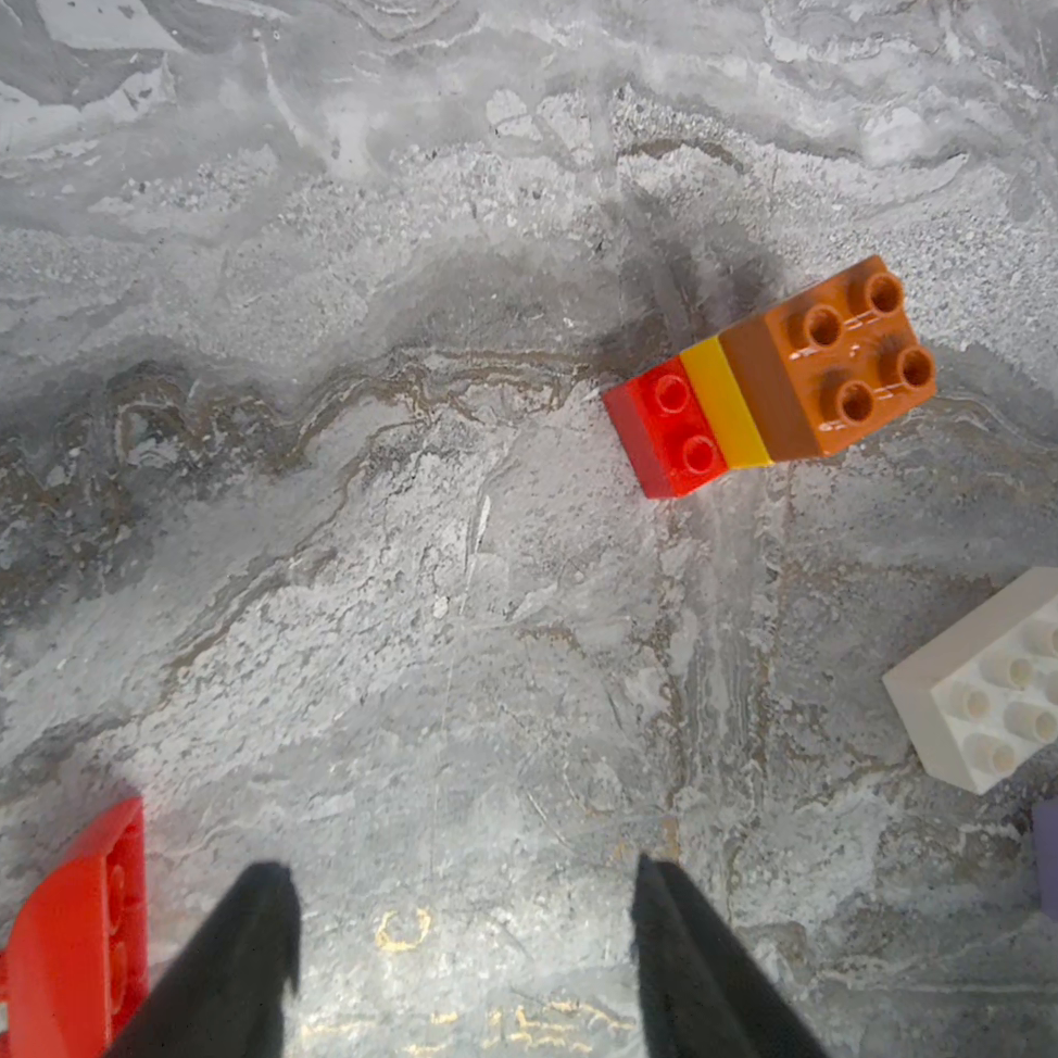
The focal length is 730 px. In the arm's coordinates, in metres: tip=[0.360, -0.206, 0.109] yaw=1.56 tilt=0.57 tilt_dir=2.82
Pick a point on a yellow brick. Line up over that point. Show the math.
Yellow brick: pixel (704, 359)
Going straight down, the gripper lands at: (396, 731)
Offset right in the picture ≈ 0.072 m
Offset up in the picture ≈ 0.088 m
Picture right, in the arm's axes = (cos(yaw), sin(yaw)) = (cos(1.56), sin(1.56)) = (0.011, 1.000)
Picture up, in the arm's axes = (-sin(yaw), cos(yaw)) = (-1.000, 0.011)
Move = offset right × picture right + offset up × picture up = 0.072 × (0.011, 1.000) + 0.088 × (-1.000, 0.011) = (-0.087, 0.073) m
Target = tip + move = (0.360, -0.206) + (-0.087, 0.073) = (0.273, -0.133) m
Distance to move = √((-0.087)² + 0.073²) = 0.114 m
Lined up before moving (within 0.02 m)? 0.114 ≥ 0.02, so no
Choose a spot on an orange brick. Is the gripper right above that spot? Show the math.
Orange brick: pixel (827, 359)
Going straight down, the gripper lands at: (396, 731)
Offset right in the picture ≈ 0.087 m
Offset up in the picture ≈ 0.082 m
Picture right, in the arm's axes = (cos(yaw), sin(yaw)) = (cos(1.56), sin(1.56)) = (0.011, 1.000)
Picture up, in the arm's axes = (-sin(yaw), cos(yaw)) = (-1.000, 0.011)
Move = offset right × picture right + offset up × picture up = 0.087 × (0.011, 1.000) + 0.082 × (-1.000, 0.011) = (-0.081, 0.088) m
Target = tip + move = (0.360, -0.206) + (-0.081, 0.088) = (0.279, -0.118) m
Distance to move = √((-0.081)² + 0.088²) = 0.120 m
Lined up (within 0.02 m)? 0.120 ≥ 0.02, so no
